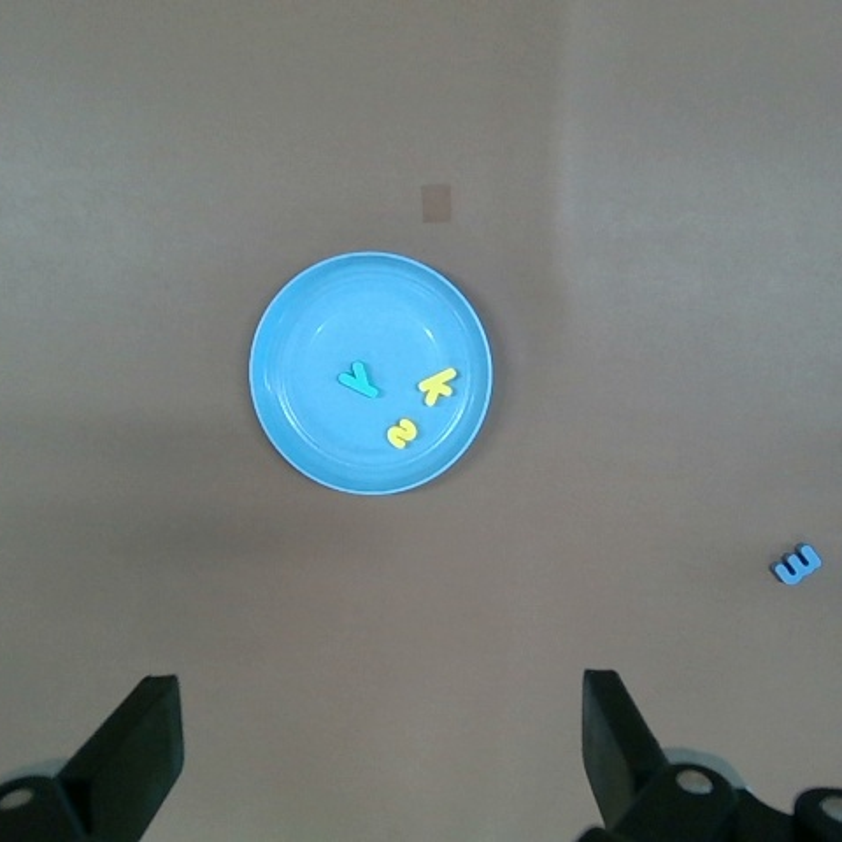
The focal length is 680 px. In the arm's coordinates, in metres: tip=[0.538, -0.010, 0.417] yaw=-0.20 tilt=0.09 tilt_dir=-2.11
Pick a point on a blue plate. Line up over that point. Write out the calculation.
Blue plate: at (358, 395)
Spot straight below the gripper: (430, 419)
Offset right in the image ≈ -0.059 m
Offset up in the image ≈ 0.022 m
Image right, in the arm's axes = (cos(yaw), sin(yaw)) = (cos(-0.20), sin(-0.20)) = (0.980, -0.199)
Image up, in the arm's axes = (-sin(yaw), cos(yaw)) = (0.199, 0.980)
Move = offset right × image right + offset up × image up = -0.059 × (0.980, -0.199) + 0.022 × (0.199, 0.980) = (-0.053, 0.033) m
Goal = tip + move = (0.538, -0.010) + (-0.053, 0.033) = (0.485, 0.023) m
Length of the move = √((-0.053)² + 0.033²) = 0.062 m
Lined up before moving (within 0.02 m)? 0.062 ≥ 0.02, so no
